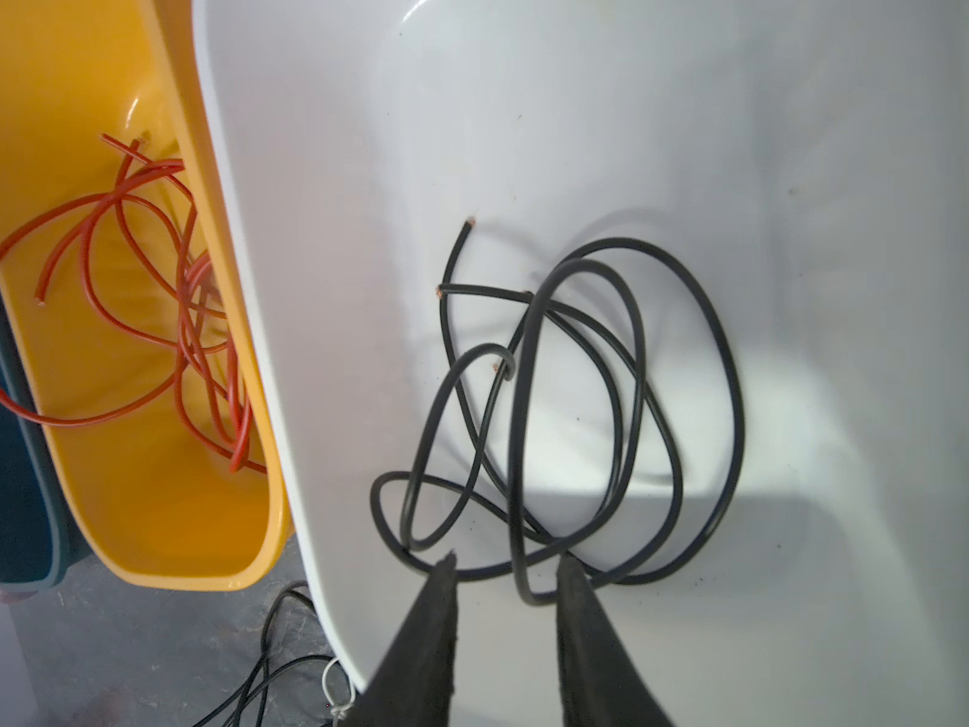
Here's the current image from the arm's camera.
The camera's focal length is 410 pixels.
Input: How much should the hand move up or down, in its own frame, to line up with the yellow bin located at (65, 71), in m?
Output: Up by 0.111 metres
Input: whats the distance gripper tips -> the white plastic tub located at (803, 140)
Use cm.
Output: 13.1 centimetres
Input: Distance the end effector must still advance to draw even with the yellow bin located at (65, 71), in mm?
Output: 173 millimetres
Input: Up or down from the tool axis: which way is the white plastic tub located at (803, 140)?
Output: Up
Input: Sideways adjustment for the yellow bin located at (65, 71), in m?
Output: Left by 0.211 metres
